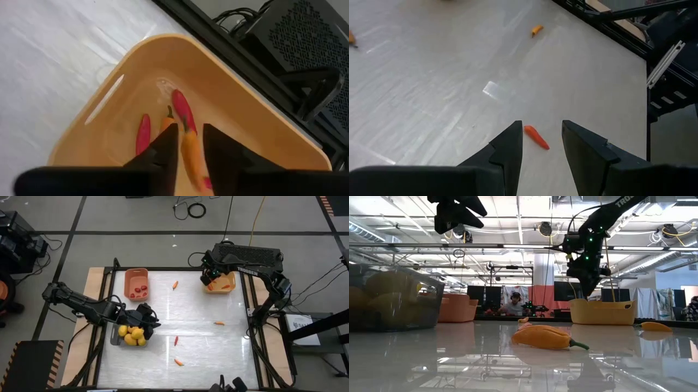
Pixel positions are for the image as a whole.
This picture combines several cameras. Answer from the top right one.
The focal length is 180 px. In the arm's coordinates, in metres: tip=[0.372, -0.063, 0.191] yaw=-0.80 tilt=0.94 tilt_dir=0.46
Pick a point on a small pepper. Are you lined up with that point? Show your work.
Small pepper: at (536, 138)
Going straight down, the gripper lands at: (481, 172)
Offset right in the picture ≈ 0.084 m
Offset up in the picture ≈ 0.059 m
Picture right, in the arm's axes = (cos(yaw), sin(yaw)) = (cos(-0.80), sin(-0.80)) = (0.697, -0.717)
Picture up, in the arm's axes = (-sin(yaw), cos(yaw)) = (0.717, 0.697)
Move = offset right * picture right + offset up * picture up = 0.084 * (0.697, -0.717) + 0.059 * (0.717, 0.697) = (0.101, -0.019) m
Goal = tip + move = (0.372, -0.063) + (0.101, -0.019) = (0.473, -0.082) m
Distance to move = sqrt(0.101^2 + (-0.019)^2) = 0.103 m
Lined up (within 0.02 m)? 0.103 >= 0.02, so no
